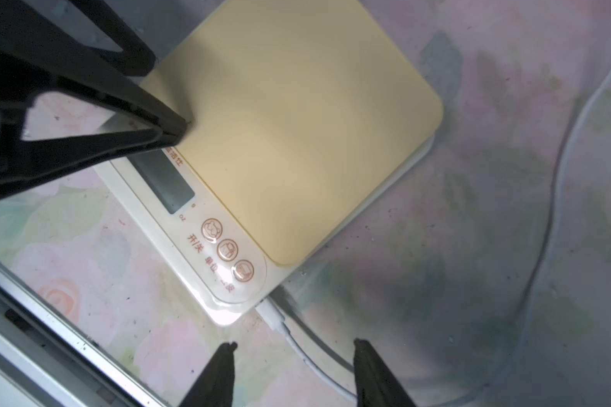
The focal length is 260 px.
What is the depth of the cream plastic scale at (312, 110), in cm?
13.8
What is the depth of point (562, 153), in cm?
17.9
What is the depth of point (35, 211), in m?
0.173
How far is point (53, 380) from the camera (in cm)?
17.2
